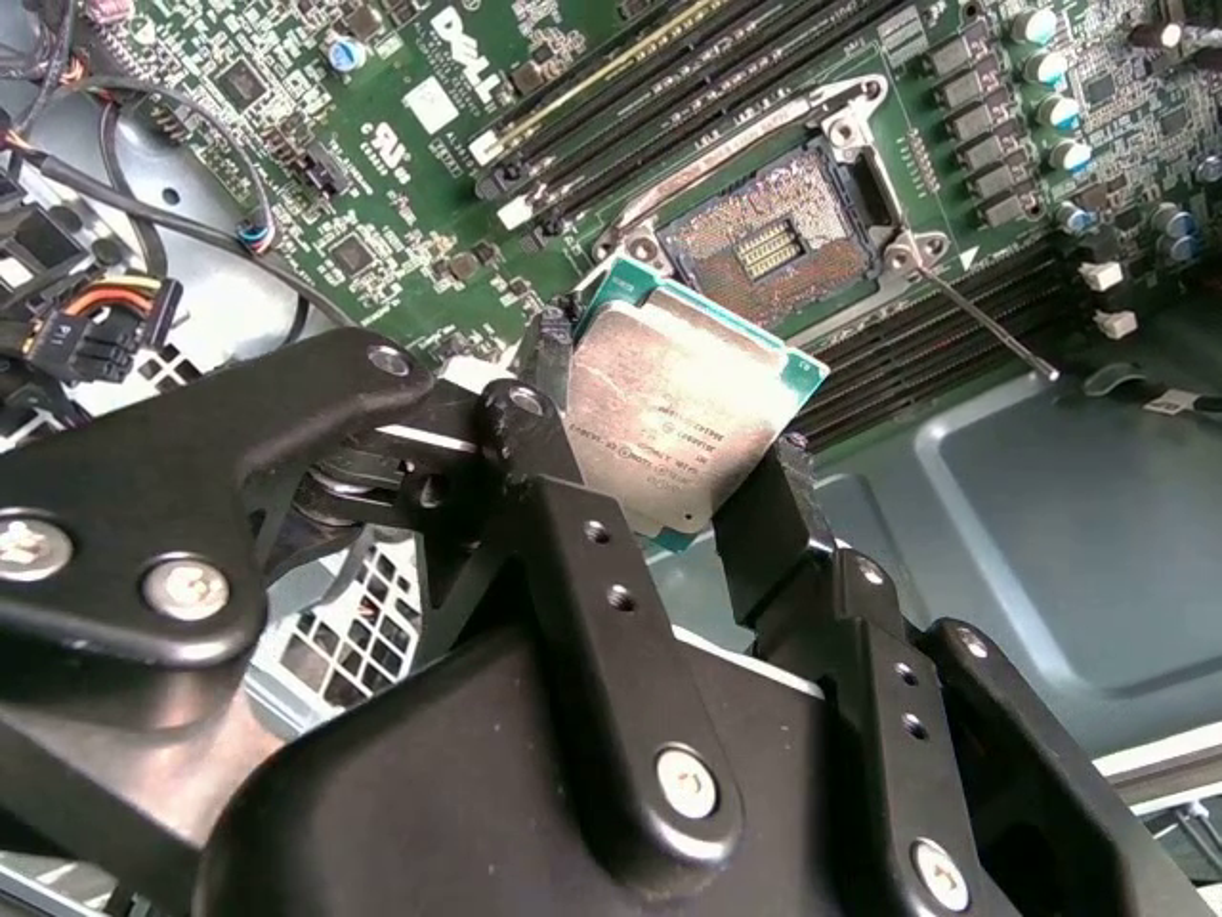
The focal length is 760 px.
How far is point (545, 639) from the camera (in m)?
0.078
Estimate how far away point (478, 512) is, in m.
0.117
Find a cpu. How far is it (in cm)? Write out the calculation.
Pixel: (686, 426)
Opposite edges: (569, 356), (757, 462)
Size in pixels = √((757 − 569)² + (462 − 356)²) = 216 px
Physical size ≈ 4.2 cm
Depth = focal length × physical size ÷ size in pixels = 760 × 4.2 ÷ 216 = 14.8 cm
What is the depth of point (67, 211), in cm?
23.2
